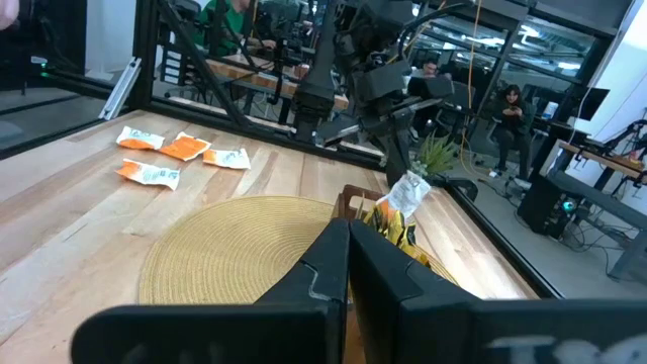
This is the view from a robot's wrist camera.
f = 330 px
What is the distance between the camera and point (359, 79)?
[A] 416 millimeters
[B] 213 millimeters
A
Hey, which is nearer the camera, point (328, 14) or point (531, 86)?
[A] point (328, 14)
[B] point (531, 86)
A
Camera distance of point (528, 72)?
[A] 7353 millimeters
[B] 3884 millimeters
B
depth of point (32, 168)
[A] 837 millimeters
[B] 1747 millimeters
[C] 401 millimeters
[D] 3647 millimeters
C
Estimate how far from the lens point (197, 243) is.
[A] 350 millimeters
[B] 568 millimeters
A
